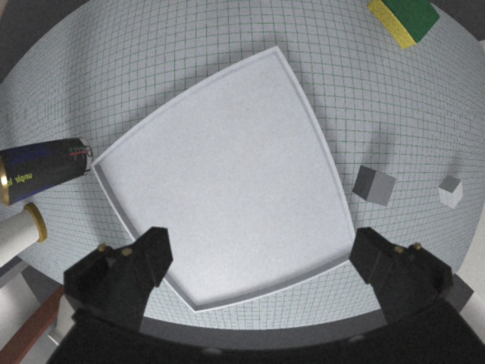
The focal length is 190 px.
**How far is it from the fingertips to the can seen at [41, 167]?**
Looks like 215 millimeters.

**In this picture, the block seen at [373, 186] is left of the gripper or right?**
Should be right.

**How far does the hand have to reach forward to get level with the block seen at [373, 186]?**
69 millimeters in the pointing direction.

